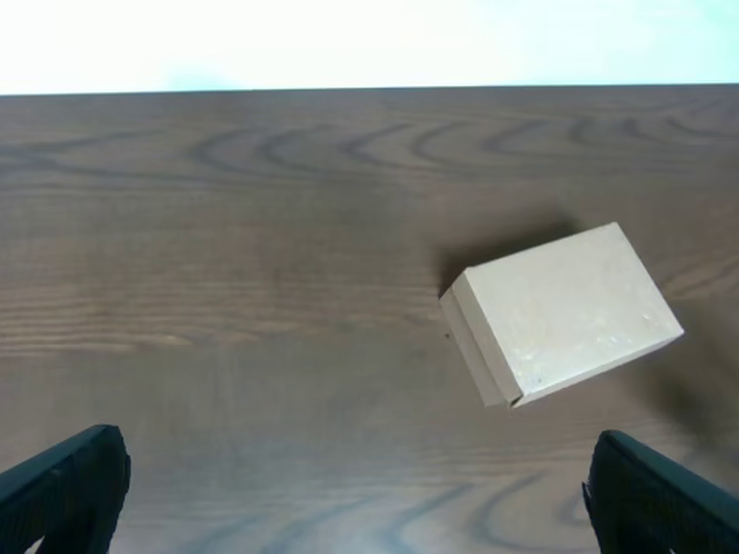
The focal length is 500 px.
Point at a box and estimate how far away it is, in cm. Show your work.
Position in the image: (558, 313)
Opposite edges: (460, 351), (648, 273)
Size in pixels = √((648 − 460)² + (351 − 273)²) = 204 px
Real size ≈ 21.8 cm
Distance = focal length × real size ÷ size in pixels = 500 × 21.8 ÷ 204 = 53.4 cm
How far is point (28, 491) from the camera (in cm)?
6.9
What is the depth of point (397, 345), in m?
0.58
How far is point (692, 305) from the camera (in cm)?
65.4
